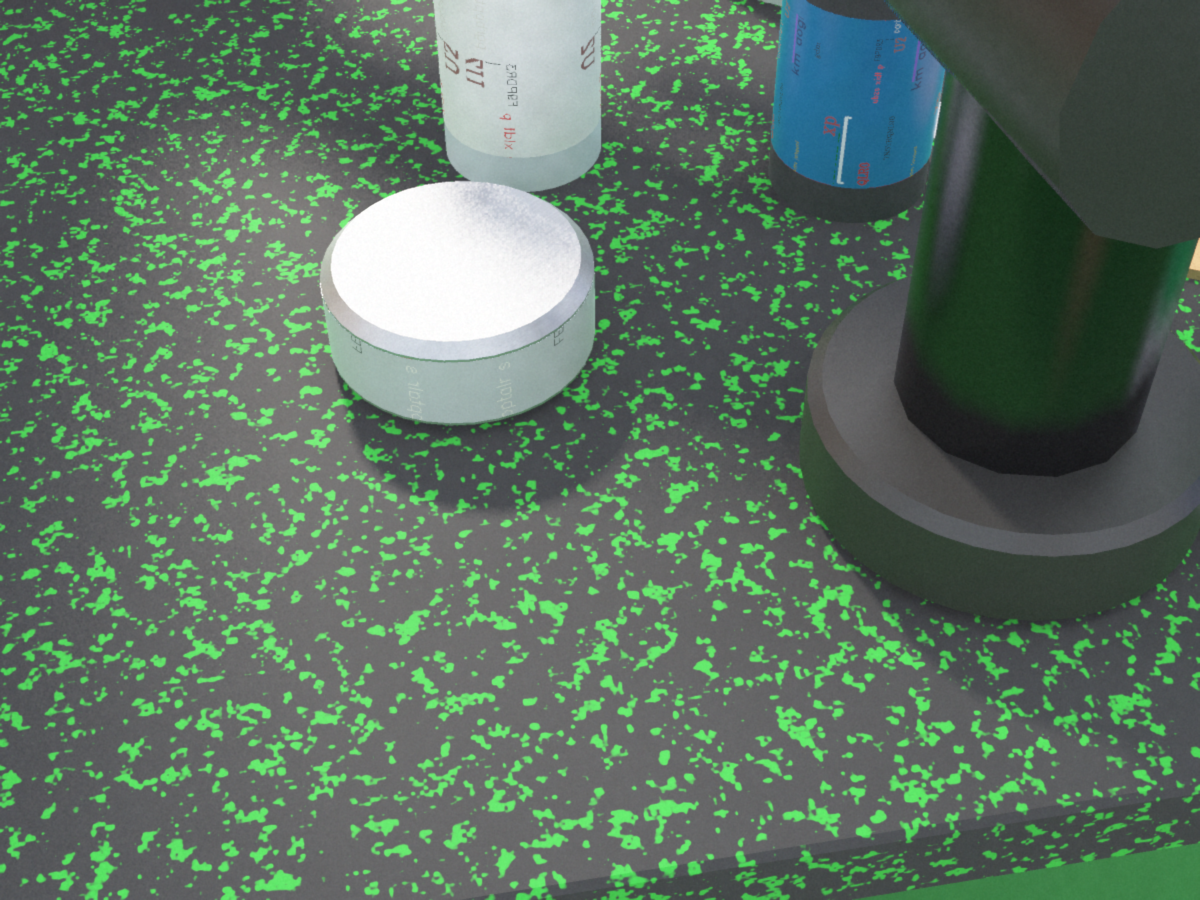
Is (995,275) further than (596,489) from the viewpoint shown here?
No

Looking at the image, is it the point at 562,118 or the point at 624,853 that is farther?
the point at 562,118

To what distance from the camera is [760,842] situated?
41.3cm

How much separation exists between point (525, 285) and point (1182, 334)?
0.705 feet

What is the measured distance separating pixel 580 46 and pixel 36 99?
221 millimetres

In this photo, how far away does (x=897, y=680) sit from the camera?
0.447 metres

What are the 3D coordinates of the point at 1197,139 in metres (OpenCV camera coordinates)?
(0.127, -0.066, 0.355)

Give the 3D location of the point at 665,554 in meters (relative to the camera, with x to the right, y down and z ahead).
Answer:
(0.019, 0.030, 0.478)

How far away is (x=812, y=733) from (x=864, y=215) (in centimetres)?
21.6

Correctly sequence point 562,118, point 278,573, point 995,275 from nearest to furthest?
1. point 995,275
2. point 278,573
3. point 562,118

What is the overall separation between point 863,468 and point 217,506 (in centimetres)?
18.8

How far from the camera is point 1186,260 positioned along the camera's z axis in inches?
16.32

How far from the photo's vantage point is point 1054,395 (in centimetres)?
42.9

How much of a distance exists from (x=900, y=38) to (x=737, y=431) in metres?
0.137

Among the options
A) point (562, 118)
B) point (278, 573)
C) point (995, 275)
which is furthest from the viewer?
point (562, 118)

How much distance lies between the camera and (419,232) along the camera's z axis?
524mm

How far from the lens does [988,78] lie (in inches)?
14.26

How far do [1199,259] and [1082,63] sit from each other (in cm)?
25.8

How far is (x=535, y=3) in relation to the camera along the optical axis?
0.542m

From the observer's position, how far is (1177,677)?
44.7 centimetres

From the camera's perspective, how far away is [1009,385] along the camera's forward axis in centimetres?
43.0

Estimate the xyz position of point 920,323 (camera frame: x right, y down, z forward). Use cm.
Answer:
(8.5, -3.4, 44.5)

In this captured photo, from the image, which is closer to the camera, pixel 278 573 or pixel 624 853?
pixel 624 853
